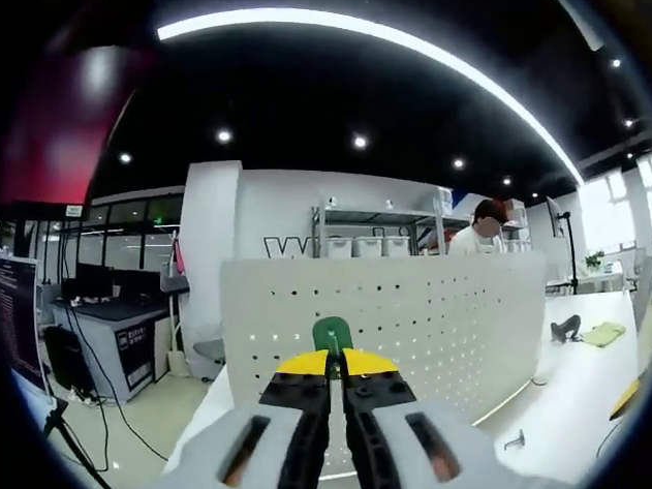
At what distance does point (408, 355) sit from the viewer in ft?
0.84

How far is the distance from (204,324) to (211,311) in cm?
17.7

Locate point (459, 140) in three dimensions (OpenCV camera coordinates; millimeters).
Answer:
(1959, -1558, 2525)

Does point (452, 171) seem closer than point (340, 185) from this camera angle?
No

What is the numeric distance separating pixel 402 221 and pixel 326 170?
1.29 meters

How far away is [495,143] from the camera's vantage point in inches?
94.91

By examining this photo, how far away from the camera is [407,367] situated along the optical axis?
0.25m

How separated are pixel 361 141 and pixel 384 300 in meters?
2.80

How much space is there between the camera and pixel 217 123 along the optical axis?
2178 millimetres

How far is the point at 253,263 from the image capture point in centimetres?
24.1

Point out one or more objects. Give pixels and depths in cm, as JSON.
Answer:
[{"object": "green hook", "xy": [332, 334], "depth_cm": 13.3}, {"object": "white pegboard", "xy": [408, 315], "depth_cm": 26.5}]

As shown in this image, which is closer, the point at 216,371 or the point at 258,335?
the point at 258,335

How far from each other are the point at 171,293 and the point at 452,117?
12.939ft

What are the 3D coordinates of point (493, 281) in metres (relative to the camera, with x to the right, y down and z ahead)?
(0.302, 0.066, 0.306)

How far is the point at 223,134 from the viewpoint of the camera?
196.8cm

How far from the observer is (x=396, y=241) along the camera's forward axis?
7.649 feet

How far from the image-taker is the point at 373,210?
237.8 cm

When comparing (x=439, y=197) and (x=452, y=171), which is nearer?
(x=439, y=197)
